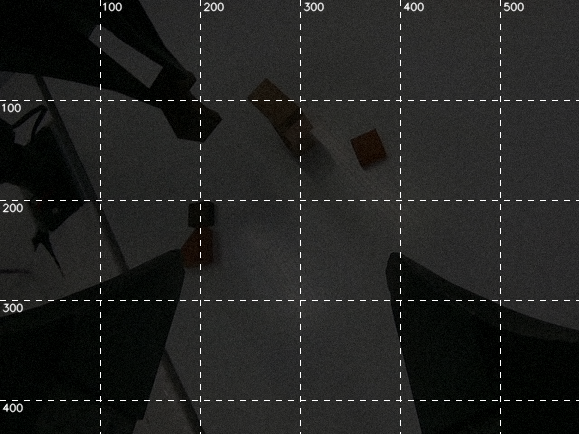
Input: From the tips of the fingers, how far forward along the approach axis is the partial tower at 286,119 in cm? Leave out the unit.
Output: 22.0
